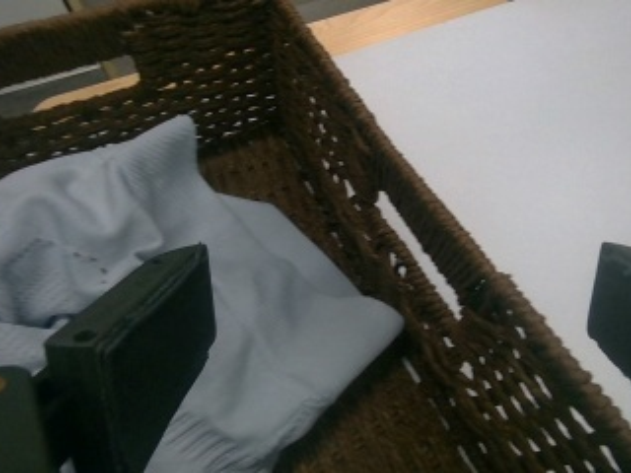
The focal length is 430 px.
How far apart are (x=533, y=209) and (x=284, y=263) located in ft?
0.605

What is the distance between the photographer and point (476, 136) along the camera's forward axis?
0.344m

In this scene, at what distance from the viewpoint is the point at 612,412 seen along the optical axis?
12.0 cm

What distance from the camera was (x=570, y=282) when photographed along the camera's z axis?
26.6 centimetres

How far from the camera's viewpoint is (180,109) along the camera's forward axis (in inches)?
12.01

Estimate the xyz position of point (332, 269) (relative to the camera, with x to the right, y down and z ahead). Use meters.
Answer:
(0.011, 0.021, 0.271)

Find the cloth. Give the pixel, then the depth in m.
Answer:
[87,257], 0.229 m

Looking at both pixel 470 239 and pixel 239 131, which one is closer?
pixel 470 239

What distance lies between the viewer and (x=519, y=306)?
14.1cm

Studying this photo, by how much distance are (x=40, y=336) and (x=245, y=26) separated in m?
0.211

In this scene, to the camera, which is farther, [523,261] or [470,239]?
[523,261]

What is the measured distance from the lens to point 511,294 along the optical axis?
0.473 ft

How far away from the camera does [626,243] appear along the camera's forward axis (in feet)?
0.917

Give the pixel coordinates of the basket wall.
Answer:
[413, 245]

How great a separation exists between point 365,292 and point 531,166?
0.576 feet

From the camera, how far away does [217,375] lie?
20.3 cm

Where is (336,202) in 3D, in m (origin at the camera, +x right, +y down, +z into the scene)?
(0.013, -0.021, 0.261)

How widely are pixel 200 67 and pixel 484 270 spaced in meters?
0.230

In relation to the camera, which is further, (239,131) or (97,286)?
(239,131)
